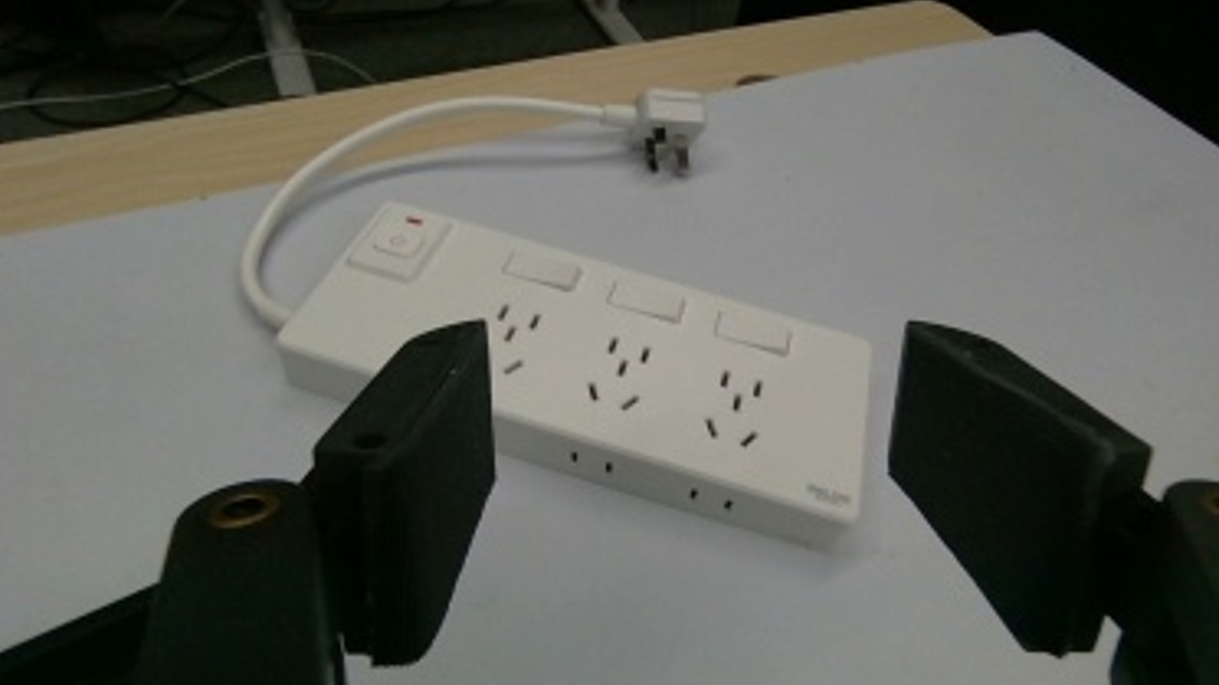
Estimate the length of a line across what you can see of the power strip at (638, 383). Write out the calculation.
Physical span ≈ 21.1 cm
Opposite edges: (317, 288), (863, 451)
Apparent span = √((863 − 317)² + (451 − 288)²) = 570 px
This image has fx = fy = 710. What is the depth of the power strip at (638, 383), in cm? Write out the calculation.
Depth = focal length × physical span ÷ apparent span = 710 × 21.1 ÷ 570 = 26.3 cm
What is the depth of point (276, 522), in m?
0.069
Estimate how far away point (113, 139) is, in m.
0.370
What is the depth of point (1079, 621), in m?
0.077
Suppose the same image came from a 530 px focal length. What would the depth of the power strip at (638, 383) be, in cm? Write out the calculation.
Depth = focal length × physical span ÷ apparent span = 530 × 21.1 ÷ 570 = 19.6 cm
